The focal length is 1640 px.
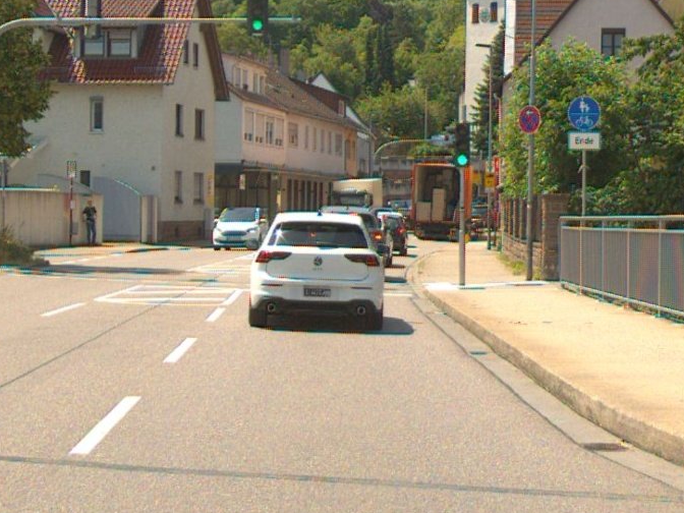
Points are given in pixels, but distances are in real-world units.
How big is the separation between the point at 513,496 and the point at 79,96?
66.6 metres

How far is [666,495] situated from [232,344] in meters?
10.1

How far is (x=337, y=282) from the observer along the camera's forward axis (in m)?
20.5

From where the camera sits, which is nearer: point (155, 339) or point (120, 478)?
point (120, 478)

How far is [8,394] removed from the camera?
13016mm

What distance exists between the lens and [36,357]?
16.2 m

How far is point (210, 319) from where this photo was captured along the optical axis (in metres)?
22.4

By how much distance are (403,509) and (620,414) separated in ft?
11.9

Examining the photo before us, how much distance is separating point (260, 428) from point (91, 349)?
6.14m

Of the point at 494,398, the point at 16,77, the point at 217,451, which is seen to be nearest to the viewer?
the point at 217,451

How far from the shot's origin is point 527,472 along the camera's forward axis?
372 inches

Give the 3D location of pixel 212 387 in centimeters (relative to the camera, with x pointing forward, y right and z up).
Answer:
(1388, -108, -105)

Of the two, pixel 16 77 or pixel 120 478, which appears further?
pixel 16 77

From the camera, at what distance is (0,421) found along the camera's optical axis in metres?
11.4

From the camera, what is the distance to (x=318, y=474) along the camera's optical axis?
30.2 ft

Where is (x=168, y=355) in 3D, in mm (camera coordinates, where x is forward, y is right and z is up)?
(16802, -1754, -955)

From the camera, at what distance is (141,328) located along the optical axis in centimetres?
2012

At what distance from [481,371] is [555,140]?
69.1 ft

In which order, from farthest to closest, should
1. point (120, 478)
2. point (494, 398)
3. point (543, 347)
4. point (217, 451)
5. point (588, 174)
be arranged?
point (588, 174)
point (543, 347)
point (494, 398)
point (217, 451)
point (120, 478)

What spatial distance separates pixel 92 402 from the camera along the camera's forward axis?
498 inches

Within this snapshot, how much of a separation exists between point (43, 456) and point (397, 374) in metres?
6.04

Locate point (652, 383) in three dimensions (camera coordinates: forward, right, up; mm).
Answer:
(13147, 2496, -967)

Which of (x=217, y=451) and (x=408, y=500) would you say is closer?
(x=408, y=500)
